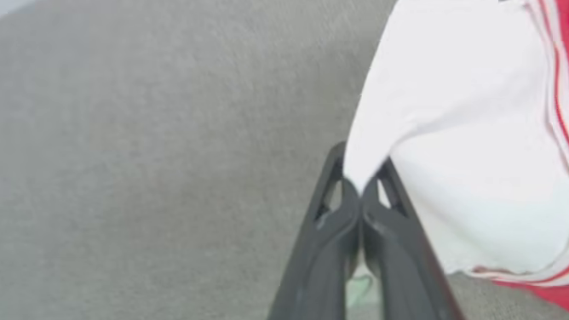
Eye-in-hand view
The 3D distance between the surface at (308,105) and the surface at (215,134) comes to 67 mm.
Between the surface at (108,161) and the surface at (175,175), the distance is 52 mm.
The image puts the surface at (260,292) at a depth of 262 mm.
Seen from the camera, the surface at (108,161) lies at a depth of 313 mm.
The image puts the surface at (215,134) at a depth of 299 mm.
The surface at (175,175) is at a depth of 297 mm.
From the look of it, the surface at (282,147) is 284 mm from the camera.
